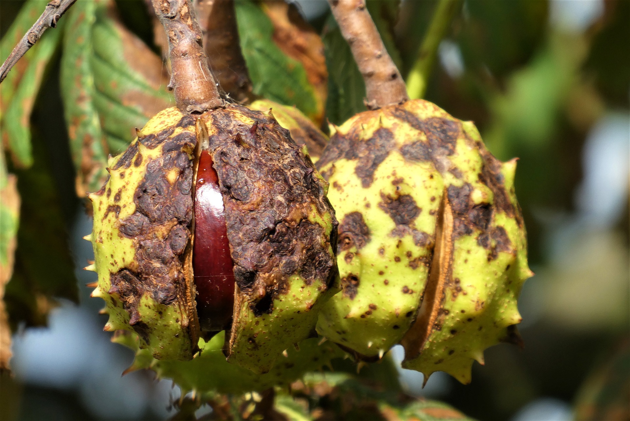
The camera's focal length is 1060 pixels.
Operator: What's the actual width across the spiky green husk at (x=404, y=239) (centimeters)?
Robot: Probably around 3.9 centimeters.
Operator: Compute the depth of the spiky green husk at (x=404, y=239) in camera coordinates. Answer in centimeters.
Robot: It's roughly 22.0 centimeters from the lens.
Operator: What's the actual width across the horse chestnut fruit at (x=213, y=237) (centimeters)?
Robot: I'd say 5.1 centimeters.
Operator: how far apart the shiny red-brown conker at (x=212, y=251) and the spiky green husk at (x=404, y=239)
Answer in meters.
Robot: About 0.043 meters, straight-line.
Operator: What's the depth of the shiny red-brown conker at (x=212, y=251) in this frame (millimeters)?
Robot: That's 198 millimeters.
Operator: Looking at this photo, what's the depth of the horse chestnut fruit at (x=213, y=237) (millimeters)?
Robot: About 197 millimeters from the camera.
